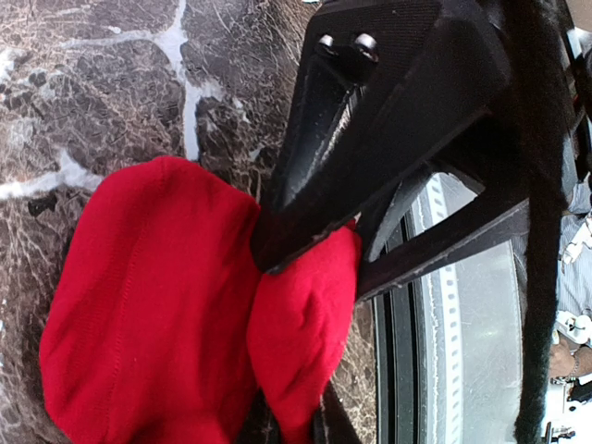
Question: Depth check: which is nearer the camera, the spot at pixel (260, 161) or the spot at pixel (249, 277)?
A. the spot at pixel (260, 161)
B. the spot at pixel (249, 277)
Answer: B

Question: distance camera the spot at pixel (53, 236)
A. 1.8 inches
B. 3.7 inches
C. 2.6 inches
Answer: C

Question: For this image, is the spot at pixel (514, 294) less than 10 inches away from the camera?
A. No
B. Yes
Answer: A

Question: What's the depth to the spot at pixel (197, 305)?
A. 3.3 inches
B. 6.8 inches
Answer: A

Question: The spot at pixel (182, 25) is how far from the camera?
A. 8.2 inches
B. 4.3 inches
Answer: B

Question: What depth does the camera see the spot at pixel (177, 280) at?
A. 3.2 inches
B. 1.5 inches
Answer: A

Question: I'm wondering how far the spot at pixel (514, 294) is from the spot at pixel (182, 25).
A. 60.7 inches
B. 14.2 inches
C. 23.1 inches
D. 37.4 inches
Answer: C

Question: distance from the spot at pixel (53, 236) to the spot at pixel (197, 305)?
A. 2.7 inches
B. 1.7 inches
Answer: B

